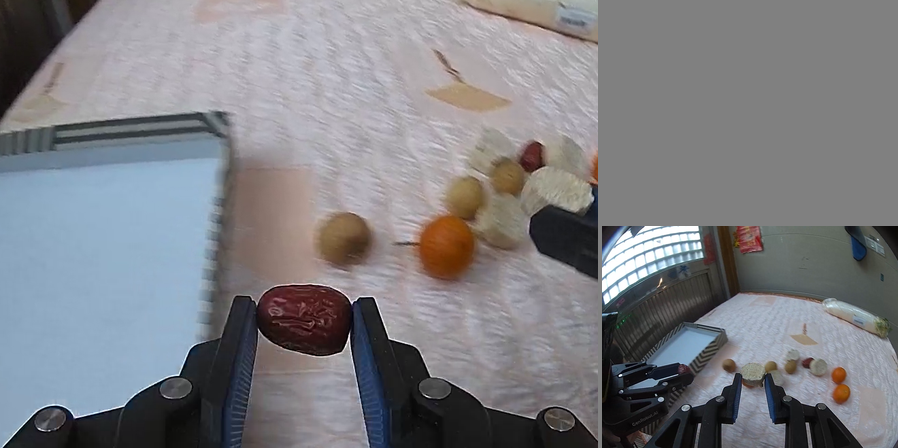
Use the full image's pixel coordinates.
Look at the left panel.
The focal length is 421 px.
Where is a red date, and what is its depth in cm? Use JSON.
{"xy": [304, 329], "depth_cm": 11.6}
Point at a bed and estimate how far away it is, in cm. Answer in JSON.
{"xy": [375, 73], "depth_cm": 34.5}
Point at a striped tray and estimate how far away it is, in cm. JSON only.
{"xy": [221, 202], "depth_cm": 20.5}
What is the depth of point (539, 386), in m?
0.168
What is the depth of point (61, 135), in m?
0.252
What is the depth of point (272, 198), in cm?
24.8
